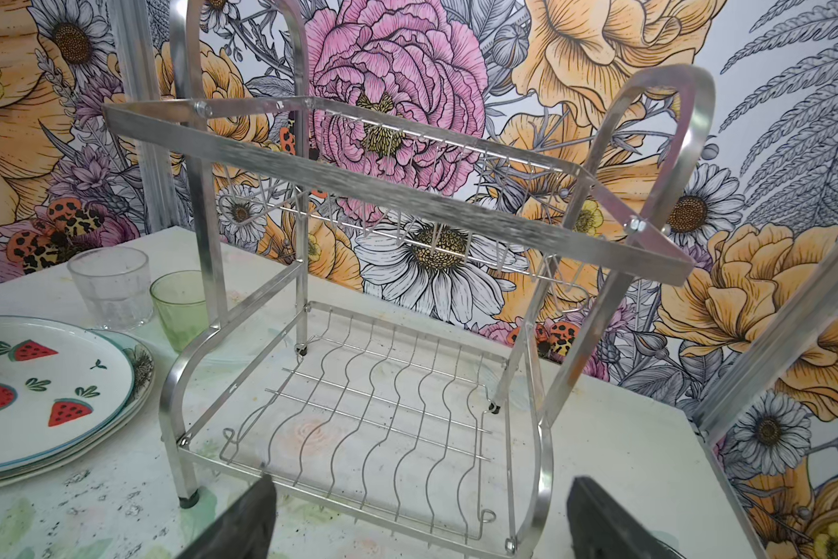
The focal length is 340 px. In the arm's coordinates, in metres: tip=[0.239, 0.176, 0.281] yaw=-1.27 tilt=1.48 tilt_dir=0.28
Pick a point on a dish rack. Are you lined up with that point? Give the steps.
Dish rack: at (377, 431)
Where the gripper would land, going straight down: below the picture
Offset right in the picture ≈ 0.002 m
Offset up in the picture ≈ 0.242 m
Picture right, in the arm's axes = (cos(yaw), sin(yaw)) = (cos(-1.27), sin(-1.27)) = (0.296, -0.955)
Picture up, in the arm's axes = (-sin(yaw), cos(yaw)) = (0.955, 0.296)
Move = offset right · picture right + offset up · picture up = 0.002 · (0.296, -0.955) + 0.242 · (0.955, 0.296) = (0.232, 0.070) m
Goal = tip + move = (0.239, 0.176) + (0.232, 0.070) = (0.471, 0.246) m
Distance to move = √(0.232² + 0.070²) = 0.242 m
Lined up (within 0.02 m)? 0.242 ≥ 0.02, so no
